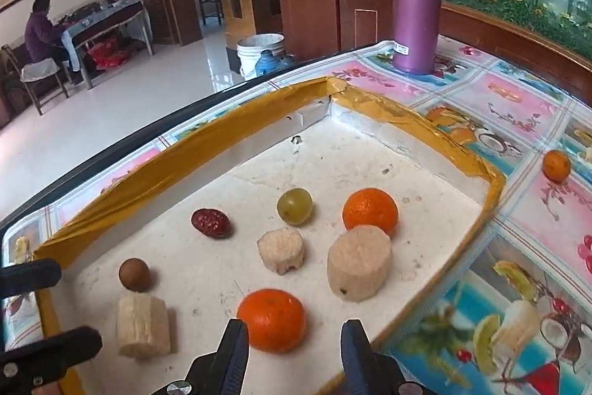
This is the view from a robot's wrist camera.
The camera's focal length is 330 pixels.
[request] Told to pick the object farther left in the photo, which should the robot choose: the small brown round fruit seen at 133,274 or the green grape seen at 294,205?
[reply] The small brown round fruit
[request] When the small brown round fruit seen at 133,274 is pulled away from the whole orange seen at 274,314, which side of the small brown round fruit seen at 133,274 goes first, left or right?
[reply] Left
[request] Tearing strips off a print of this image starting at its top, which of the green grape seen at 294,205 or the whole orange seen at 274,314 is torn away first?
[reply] The green grape
